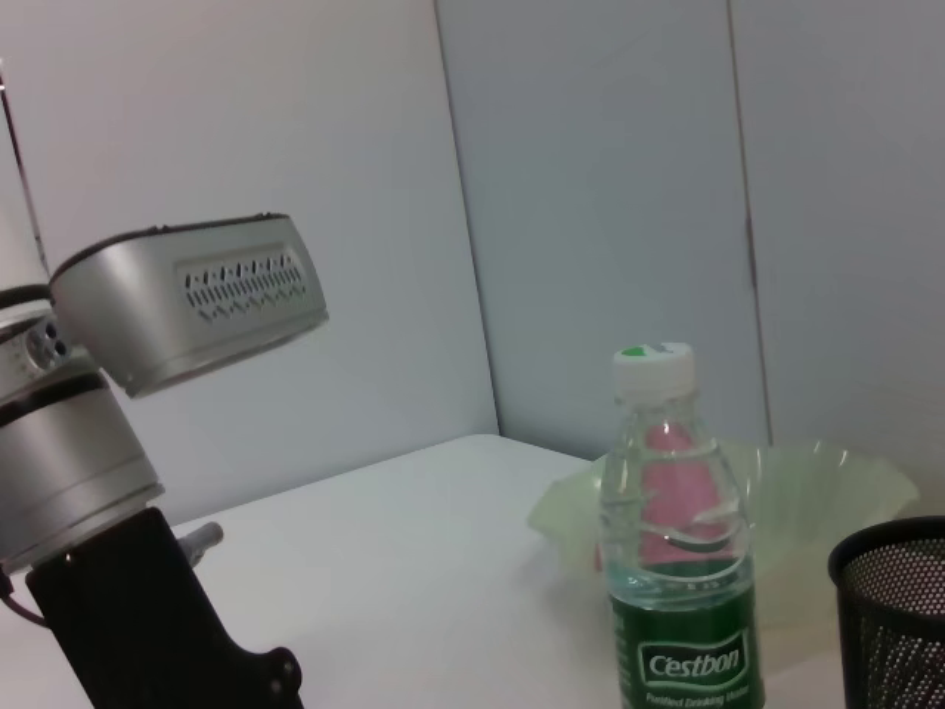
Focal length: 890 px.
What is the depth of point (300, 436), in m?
0.900
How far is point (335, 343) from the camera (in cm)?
90.9
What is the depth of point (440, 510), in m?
0.760
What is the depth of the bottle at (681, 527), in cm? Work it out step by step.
Physical size: about 5.8 cm
Endpoints: (601, 535), (747, 522)
Apparent size = sqrt((747 - 601)^2 + (535 - 522)^2) = 147 px
Depth = focal length * physical size / apparent size = 890 * 5.8 / 147 = 35.1 cm
